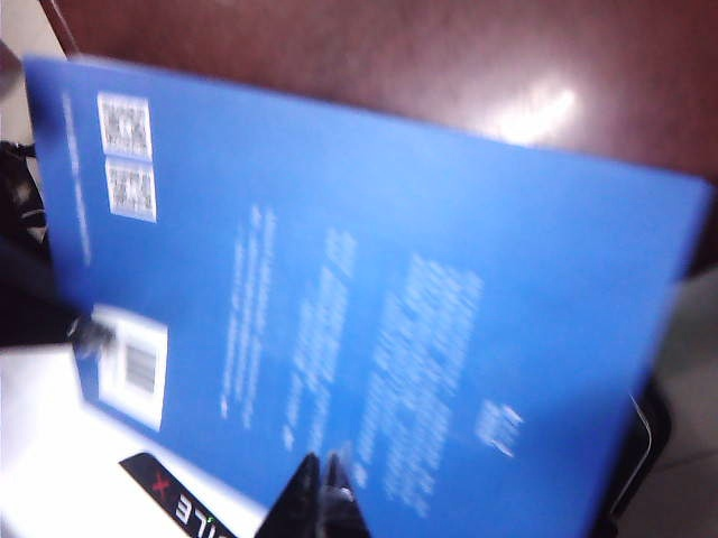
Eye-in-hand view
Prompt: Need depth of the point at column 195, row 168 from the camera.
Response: 20.4 centimetres

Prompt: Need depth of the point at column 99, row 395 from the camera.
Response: 26.5 centimetres

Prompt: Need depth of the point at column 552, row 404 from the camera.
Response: 15.7 centimetres

